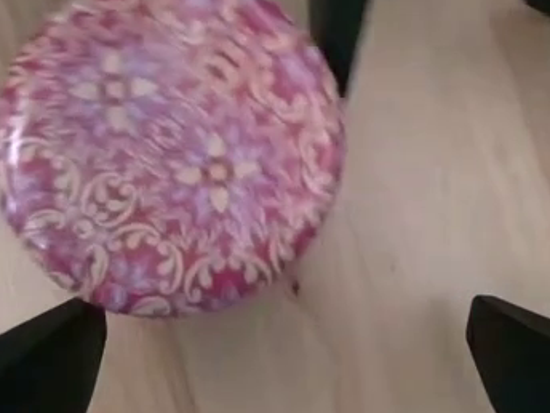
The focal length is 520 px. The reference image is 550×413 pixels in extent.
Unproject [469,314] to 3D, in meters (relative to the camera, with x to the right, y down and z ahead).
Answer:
(0.042, 0.023, 0.114)

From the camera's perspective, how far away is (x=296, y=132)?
85mm

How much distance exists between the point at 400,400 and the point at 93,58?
0.306ft

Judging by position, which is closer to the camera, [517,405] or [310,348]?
[517,405]

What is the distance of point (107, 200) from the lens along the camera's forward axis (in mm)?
79

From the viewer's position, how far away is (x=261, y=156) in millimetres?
84

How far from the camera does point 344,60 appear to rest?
95 mm

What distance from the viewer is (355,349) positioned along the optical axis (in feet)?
0.380

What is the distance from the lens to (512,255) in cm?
12.0

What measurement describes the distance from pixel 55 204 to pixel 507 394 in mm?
85

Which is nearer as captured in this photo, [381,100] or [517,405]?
[517,405]

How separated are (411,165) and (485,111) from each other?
22 millimetres

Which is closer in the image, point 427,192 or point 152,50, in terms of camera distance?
point 152,50

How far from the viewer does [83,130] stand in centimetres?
8.0

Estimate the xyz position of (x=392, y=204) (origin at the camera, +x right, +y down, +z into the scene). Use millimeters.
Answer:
(27, 0, 121)

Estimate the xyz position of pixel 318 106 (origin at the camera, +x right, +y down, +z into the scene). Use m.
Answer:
(0.007, -0.016, 0.086)

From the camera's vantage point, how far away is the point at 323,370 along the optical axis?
11.5 cm

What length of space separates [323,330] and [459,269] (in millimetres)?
34

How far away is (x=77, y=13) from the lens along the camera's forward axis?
0.273ft
